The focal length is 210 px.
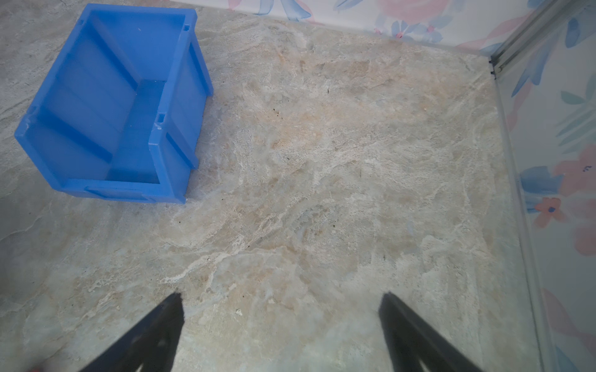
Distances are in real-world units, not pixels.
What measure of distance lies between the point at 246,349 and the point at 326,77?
0.426m

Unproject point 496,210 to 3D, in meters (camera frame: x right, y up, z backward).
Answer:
(0.321, -0.036, -0.316)

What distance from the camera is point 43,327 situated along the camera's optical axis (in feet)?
0.845

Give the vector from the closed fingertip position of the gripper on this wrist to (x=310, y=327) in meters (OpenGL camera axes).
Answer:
(0.035, -0.118, -0.168)

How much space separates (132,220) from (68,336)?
14.2 centimetres

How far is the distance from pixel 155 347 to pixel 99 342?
11.11 inches

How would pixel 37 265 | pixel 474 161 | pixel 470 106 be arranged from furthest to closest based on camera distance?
1. pixel 470 106
2. pixel 474 161
3. pixel 37 265

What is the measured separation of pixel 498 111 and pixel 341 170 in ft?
1.036

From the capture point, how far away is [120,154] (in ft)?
1.103

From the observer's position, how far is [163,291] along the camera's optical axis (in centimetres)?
27.3

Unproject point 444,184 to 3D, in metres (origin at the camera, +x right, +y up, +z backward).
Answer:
(0.252, -0.001, -0.329)

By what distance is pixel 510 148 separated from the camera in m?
0.409

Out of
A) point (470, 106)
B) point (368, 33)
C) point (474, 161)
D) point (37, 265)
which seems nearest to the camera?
point (37, 265)

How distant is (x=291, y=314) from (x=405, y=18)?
56.4cm

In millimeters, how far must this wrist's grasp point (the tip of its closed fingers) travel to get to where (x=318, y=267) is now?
205

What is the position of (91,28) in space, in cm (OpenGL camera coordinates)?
(-26.5, 20.3, -28.9)

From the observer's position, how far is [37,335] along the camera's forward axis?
255mm

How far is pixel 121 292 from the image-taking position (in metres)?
0.272

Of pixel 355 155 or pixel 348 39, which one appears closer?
pixel 355 155

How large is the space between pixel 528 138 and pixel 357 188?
351mm

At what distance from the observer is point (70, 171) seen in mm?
271

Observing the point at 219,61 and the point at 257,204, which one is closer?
the point at 257,204

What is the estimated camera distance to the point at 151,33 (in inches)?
12.28

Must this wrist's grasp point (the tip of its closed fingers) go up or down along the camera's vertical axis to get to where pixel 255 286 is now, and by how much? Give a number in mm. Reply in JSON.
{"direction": "down", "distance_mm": 76}

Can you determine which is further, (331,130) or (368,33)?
(368,33)

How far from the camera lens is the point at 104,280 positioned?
0.909ft

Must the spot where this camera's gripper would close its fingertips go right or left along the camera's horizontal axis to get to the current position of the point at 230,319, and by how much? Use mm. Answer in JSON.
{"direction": "left", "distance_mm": 66}
